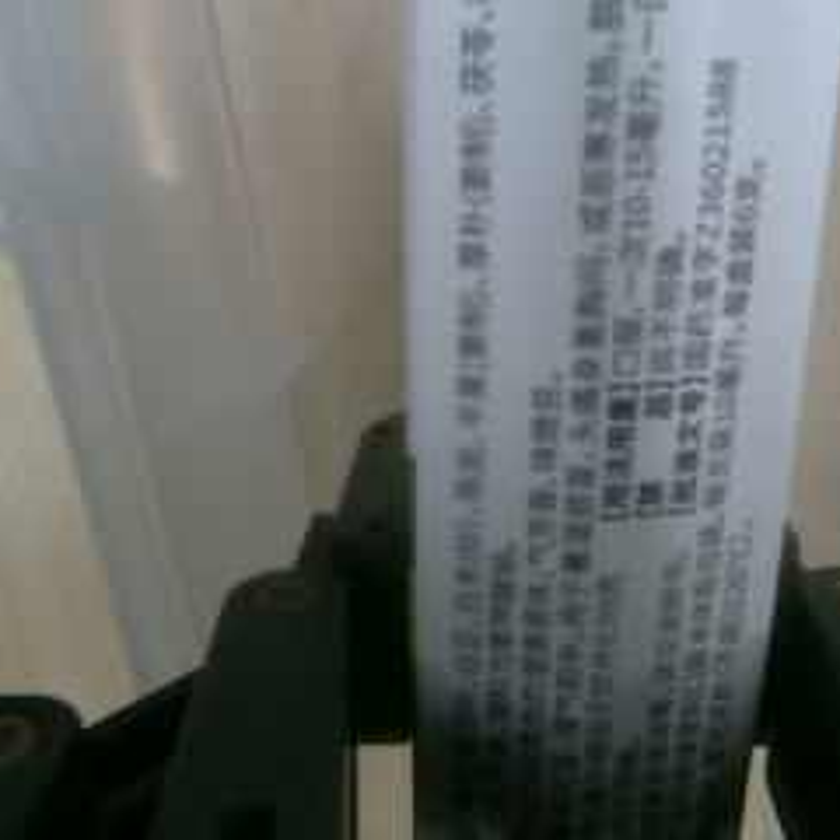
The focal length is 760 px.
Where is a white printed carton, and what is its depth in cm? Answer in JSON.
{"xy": [628, 351], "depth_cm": 5.9}
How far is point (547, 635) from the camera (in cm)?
6.6
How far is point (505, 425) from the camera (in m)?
0.060
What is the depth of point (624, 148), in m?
0.054
